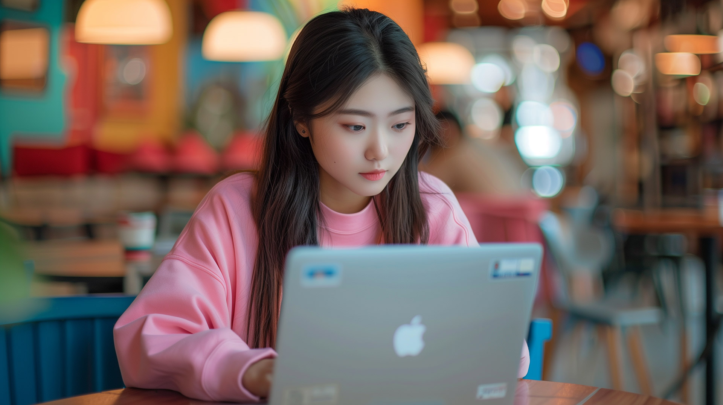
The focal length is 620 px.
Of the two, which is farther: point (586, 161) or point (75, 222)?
point (586, 161)

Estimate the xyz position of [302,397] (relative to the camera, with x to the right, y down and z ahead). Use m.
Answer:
(-0.06, 0.19, 0.59)

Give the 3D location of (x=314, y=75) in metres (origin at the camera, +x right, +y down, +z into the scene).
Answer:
(-0.08, -0.21, 1.03)

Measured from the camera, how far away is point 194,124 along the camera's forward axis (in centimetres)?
965

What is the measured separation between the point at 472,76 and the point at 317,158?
43.3ft

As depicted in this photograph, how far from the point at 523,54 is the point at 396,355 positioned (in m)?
13.5

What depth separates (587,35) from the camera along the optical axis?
11.5m

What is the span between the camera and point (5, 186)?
576cm

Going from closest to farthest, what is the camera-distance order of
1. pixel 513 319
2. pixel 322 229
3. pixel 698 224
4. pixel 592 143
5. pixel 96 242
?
1. pixel 513 319
2. pixel 322 229
3. pixel 96 242
4. pixel 698 224
5. pixel 592 143

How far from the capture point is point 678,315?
341 cm

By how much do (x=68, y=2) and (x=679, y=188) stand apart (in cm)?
740

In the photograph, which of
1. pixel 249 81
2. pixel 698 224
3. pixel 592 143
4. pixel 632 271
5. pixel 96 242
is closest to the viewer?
pixel 96 242

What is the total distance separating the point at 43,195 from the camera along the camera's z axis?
5.89 m

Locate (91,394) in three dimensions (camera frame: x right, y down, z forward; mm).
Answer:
(-332, 236, 764)

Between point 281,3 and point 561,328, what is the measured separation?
17.6ft

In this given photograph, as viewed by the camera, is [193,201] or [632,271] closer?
[632,271]

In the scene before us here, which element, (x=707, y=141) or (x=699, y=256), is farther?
(x=707, y=141)

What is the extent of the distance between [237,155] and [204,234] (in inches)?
280

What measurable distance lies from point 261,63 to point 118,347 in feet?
30.8

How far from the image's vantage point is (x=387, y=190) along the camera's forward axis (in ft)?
3.90

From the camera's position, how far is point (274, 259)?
1.05 meters

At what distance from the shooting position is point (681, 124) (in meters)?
7.35

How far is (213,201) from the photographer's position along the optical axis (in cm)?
105
